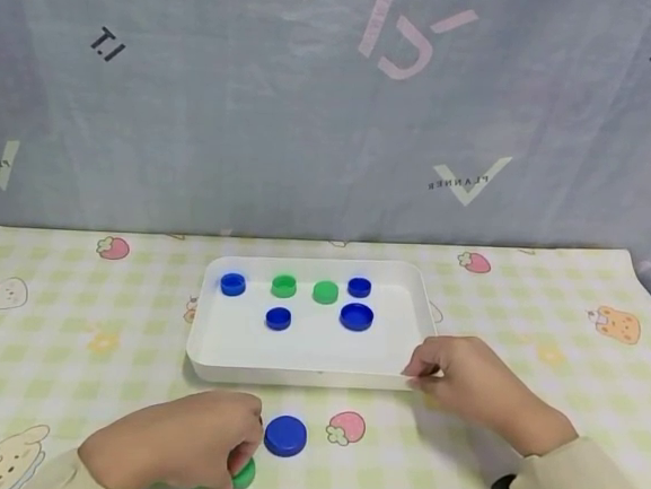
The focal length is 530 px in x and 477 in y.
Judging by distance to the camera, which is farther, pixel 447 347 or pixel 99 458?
pixel 447 347

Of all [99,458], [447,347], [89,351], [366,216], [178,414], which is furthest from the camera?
[366,216]

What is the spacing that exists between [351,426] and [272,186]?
1.080 ft

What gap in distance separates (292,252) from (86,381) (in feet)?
1.05

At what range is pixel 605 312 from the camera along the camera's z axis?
0.72 meters

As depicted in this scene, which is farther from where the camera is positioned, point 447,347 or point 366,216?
point 366,216

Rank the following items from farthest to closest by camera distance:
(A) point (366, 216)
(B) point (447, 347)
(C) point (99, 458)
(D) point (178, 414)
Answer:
(A) point (366, 216)
(B) point (447, 347)
(D) point (178, 414)
(C) point (99, 458)

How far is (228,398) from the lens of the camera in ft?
1.49

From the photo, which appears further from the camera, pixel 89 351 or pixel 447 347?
pixel 89 351

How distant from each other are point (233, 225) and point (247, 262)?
0.07 m

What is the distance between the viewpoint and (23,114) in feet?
1.96

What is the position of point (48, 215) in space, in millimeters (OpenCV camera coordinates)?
(-385, -45, 731)

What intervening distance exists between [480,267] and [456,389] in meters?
0.34

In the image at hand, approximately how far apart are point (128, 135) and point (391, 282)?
1.260 feet

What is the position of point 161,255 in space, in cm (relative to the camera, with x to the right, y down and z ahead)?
(-22.8, 1.6, 73.8)

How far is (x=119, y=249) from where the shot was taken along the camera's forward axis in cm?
73.9

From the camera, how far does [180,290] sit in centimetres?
68.7

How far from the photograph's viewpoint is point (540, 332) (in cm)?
68.1

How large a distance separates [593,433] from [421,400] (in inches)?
6.69

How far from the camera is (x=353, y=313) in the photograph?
65.5 centimetres

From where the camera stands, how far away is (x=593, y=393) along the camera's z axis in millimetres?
604

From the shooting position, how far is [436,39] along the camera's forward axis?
552 mm

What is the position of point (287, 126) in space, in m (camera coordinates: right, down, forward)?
(-0.044, -0.153, 0.612)
